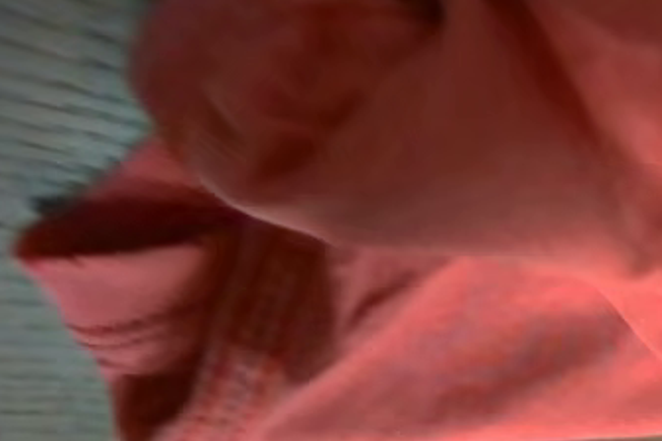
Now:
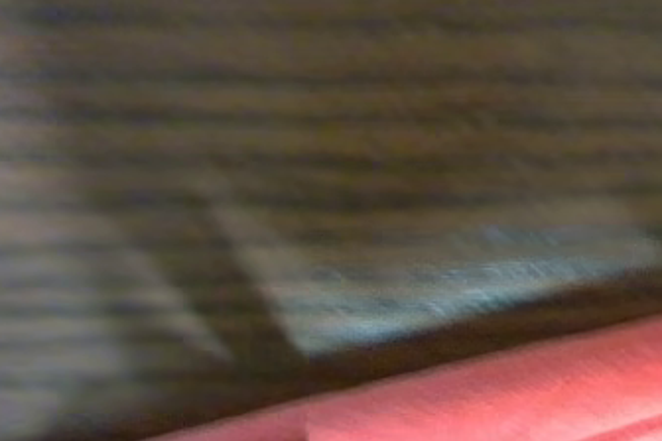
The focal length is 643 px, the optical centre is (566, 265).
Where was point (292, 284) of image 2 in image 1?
out of view
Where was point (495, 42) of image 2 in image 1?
out of view
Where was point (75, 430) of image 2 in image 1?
out of view
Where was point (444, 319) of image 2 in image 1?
out of view
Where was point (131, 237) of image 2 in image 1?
out of view
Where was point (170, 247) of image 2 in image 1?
out of view
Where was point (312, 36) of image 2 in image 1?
out of view
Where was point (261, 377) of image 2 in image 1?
out of view
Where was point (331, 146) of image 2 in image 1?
out of view
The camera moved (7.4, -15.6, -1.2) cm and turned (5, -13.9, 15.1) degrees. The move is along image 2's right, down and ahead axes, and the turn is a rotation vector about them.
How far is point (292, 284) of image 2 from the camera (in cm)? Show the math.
Match in image 1: out of view, so can't triangulate
Depth by eye ≈ 9.3 cm
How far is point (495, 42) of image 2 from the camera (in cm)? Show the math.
Match in image 1: out of view, so can't triangulate
Depth by eye ≈ 8.9 cm
